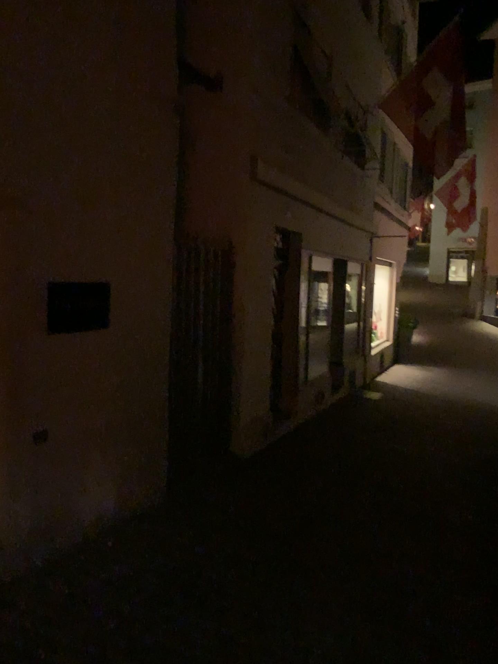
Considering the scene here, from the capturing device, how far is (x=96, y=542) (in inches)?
136

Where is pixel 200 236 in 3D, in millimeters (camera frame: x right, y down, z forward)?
(-413, -759, 4715)

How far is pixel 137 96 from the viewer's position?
12.2 ft

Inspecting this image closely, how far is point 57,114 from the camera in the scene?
3.07m

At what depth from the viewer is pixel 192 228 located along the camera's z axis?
15.1 ft

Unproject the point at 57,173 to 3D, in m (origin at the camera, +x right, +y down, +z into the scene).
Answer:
(-1.08, -0.86, 3.12)

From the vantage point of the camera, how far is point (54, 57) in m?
3.01

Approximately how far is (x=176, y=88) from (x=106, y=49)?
0.73 m

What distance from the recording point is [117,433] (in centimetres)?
383

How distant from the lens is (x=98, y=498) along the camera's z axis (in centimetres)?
371

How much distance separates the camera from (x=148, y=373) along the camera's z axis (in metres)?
4.09

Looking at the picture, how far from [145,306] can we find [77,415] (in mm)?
934

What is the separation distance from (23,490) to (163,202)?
2156mm

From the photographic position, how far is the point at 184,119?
13.7 ft

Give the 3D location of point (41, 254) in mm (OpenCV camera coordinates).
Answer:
(-1158, -396, 3088)
